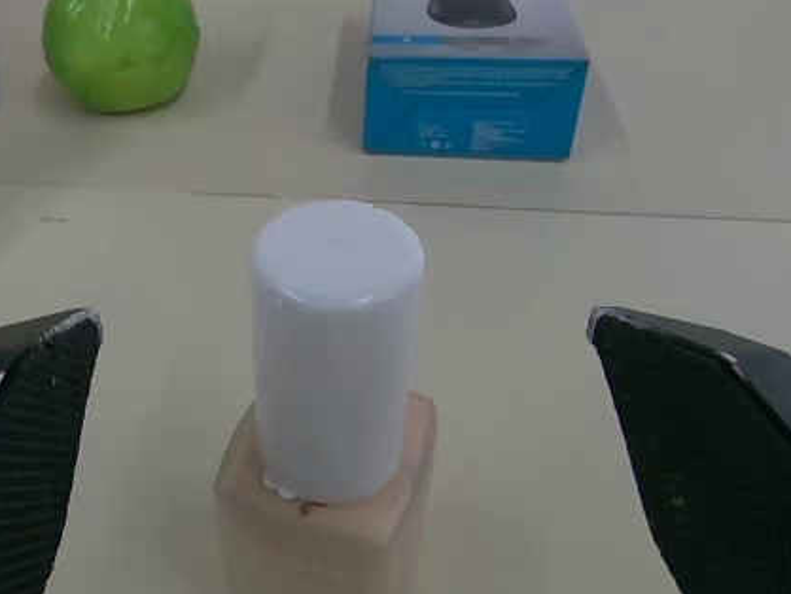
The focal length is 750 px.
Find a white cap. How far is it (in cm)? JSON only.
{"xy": [339, 267], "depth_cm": 10.0}
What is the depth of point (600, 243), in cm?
25.9
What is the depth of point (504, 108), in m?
0.286
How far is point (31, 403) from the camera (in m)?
0.078
